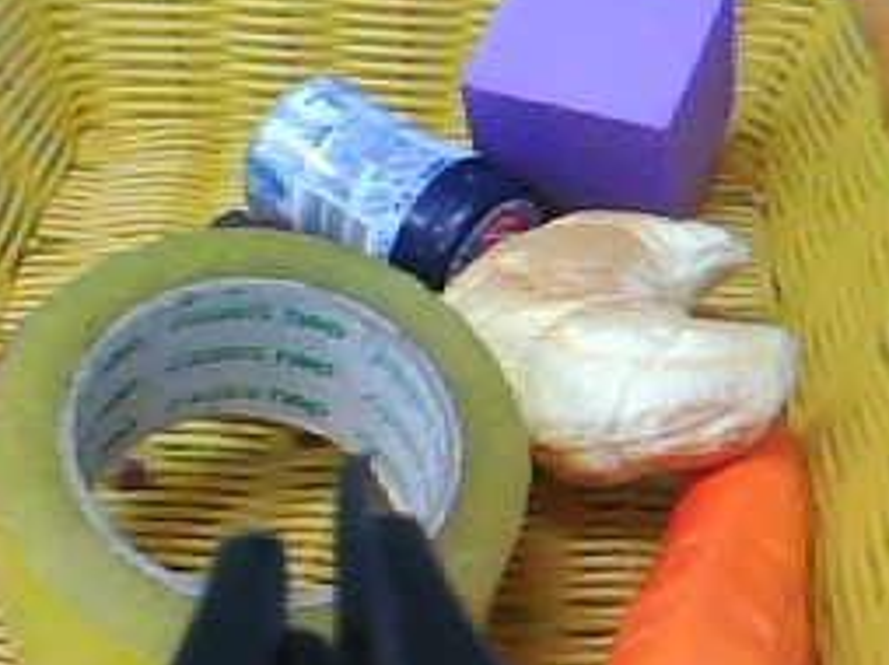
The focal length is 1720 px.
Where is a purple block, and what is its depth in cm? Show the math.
Pixel: (600, 75)
Opposite edges: (478, 55), (733, 103)
Size in the image = √((733 − 478)² + (103 − 55)²) = 259 px
True size ≈ 7.8 cm
Depth = focal length × true size ÷ size in the image = 1720 × 7.8 ÷ 259 = 51.8 cm
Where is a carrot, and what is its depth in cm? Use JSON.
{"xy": [722, 621], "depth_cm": 32.9}
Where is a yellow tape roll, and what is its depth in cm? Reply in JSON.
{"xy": [253, 446], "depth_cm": 44.8}
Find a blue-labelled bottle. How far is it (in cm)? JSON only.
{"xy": [376, 173], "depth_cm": 47.3}
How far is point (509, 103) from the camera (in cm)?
47.3
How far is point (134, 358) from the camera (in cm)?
37.7
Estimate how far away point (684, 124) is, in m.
0.465
